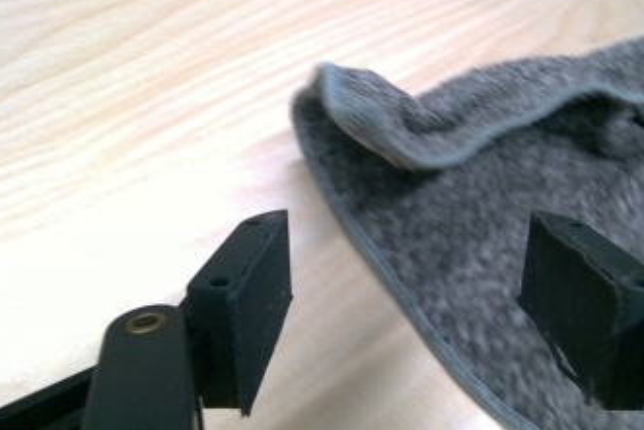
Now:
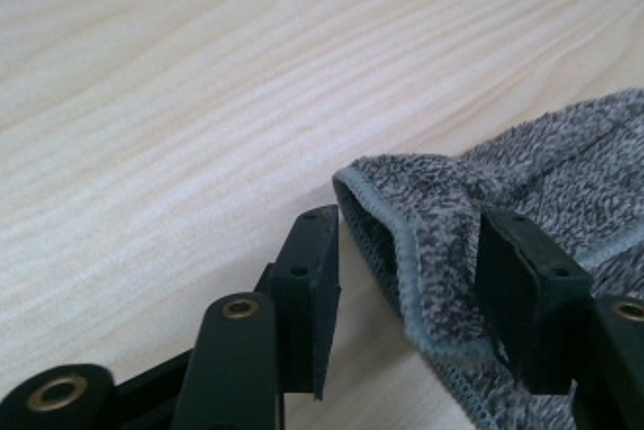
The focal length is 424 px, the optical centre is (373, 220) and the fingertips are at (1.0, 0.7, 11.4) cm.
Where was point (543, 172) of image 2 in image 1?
[466, 105]
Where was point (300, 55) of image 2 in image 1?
[271, 36]
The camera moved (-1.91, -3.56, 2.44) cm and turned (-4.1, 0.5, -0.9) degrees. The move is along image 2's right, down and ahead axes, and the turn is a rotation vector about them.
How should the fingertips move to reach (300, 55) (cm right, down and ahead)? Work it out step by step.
In image 1: (271, 36)
Lens distortion: small
Corrected for the turn = (271, 36) rotated by (4.1, -0.5, 0.9) degrees = (267, -3)
Shift in y = -3 - 55 = -58 px
Pixels from centre = -3 - 220 = -223 px
Depth = (focal length * move down - pixels from centre * move ahead) / shift = (424 * (-3.56) - (-223) * 2.44) / (-58) = (-1509.44 - (-544.12)) / (-58) = -965.32 / (-58) = 16.6 cm
Right of the camera = (x - centre x) * depth / focal length = (300 - 373) * 16.6 / 424 = -2.9 cm
Down from the camera = (y - centre y) * depth / focal length = (55 - 220) * 16.6 / 424 = -6.5 cm
From the fingertips = (right, down, depth) - fingertips = (-2.9, -6.5, 16.6) - (1.0, 0.7, 11.4) = (-3.9, -7.2, 5.2) cm
Between the fingers? no
